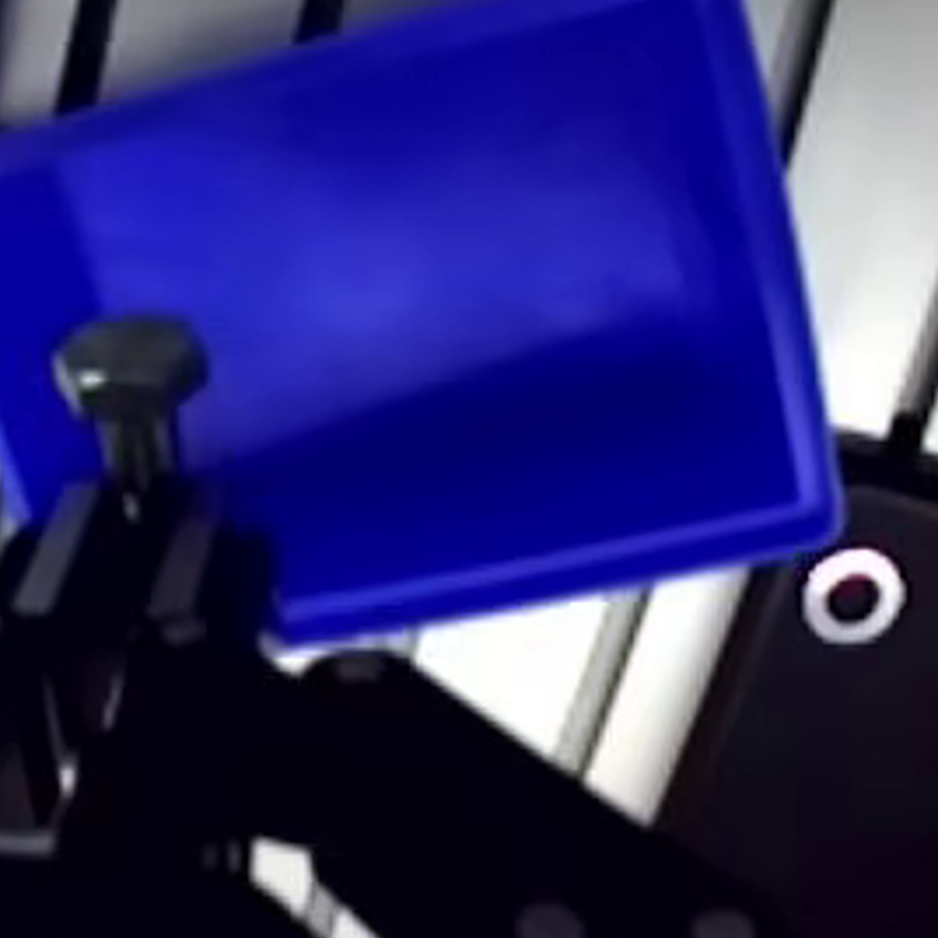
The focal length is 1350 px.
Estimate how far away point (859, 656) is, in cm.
30.2
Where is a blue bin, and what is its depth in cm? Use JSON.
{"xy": [446, 211], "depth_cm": 28.6}
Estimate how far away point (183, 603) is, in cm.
14.4
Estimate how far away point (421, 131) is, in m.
0.28
